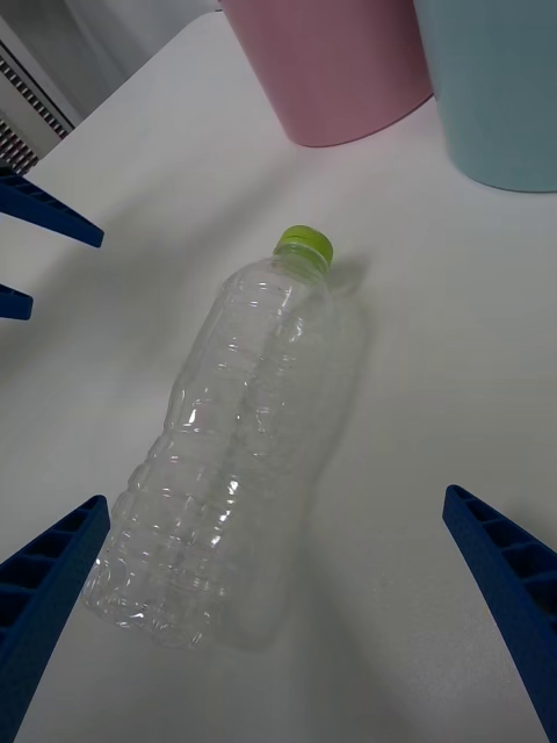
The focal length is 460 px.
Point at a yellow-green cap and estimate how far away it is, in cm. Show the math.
Position in the image: (302, 236)
Edge pixels: (280, 236), (332, 249)
Apparent size = √((332 - 280)² + (249 - 236)²) = 54 px
Actual size ≈ 2.9 cm
Depth = focal length × actual size / apparent size = 460 × 2.9 / 54 = 24.7 cm
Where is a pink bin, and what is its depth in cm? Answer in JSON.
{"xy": [322, 73], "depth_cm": 31.0}
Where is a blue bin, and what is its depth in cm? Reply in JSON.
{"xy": [493, 81], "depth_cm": 20.9}
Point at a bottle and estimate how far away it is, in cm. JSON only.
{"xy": [214, 525], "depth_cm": 18.5}
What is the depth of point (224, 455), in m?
0.190
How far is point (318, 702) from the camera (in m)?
0.167
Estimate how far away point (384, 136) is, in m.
0.332
